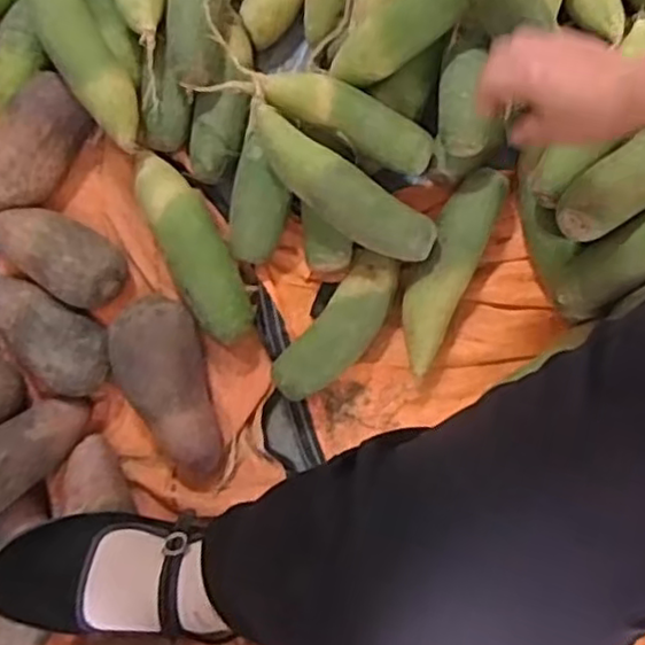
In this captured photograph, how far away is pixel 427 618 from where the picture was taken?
0.882 feet

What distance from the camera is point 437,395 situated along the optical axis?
710mm

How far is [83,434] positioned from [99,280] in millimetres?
149

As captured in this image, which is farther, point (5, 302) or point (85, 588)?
point (5, 302)

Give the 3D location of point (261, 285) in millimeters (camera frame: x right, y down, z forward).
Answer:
(-60, -39, 748)

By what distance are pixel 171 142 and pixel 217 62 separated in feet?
0.31

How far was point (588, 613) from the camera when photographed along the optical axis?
28.3 cm

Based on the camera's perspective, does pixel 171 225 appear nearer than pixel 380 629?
No

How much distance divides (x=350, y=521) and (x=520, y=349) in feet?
1.53

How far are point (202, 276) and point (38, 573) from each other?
27.5cm

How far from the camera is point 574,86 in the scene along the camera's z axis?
1.567 ft

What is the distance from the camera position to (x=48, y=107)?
75.0 centimetres

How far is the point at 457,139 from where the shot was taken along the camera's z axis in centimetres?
65.9

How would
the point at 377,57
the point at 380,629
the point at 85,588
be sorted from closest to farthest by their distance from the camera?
1. the point at 380,629
2. the point at 85,588
3. the point at 377,57

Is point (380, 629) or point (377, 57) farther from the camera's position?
point (377, 57)

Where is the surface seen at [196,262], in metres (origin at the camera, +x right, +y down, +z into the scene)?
(-0.116, -0.058, 0.702)

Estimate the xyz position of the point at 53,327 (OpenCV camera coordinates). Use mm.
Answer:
(-249, 2, 720)

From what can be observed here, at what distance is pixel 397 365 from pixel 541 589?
448 mm

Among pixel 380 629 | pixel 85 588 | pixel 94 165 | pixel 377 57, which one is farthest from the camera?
pixel 94 165

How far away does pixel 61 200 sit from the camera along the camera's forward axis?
0.80 metres

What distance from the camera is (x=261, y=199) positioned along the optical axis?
720mm

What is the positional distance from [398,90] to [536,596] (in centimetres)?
55.3

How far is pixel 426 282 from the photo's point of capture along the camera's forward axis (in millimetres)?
693
